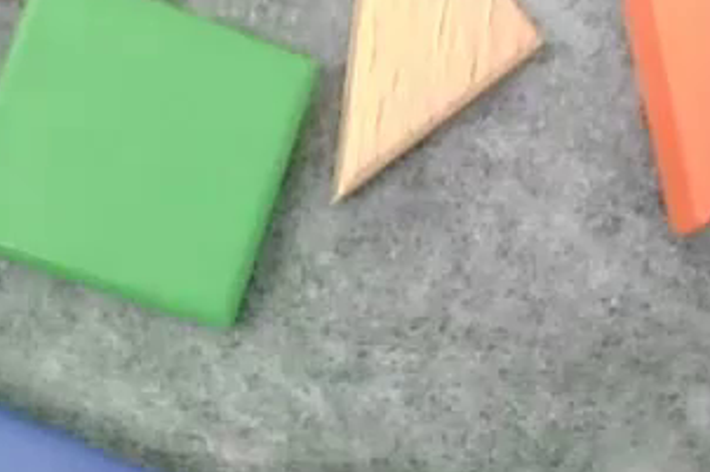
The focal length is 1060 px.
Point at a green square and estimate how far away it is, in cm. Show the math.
Position in the image: (130, 156)
Edges: (86, 282), (179, 11)
Apparent size = √((179 - 86)² + (282 - 11)²) = 287 px
Real size ≈ 3.5 cm
Depth = focal length · real size / apparent size = 1060 · 3.5 / 287 = 12.9 cm
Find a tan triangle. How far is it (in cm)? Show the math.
Position in the image: (438, 27)
Edges: (355, 13), (538, 34)
Apparent size = √((538 - 355)² + (34 - 13)²) = 184 px
Real size ≈ 2.4 cm
Depth = focal length · real size / apparent size = 1060 · 2.4 / 184 = 13.8 cm
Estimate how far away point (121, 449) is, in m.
0.134
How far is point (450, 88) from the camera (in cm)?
13.5
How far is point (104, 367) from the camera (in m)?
0.135
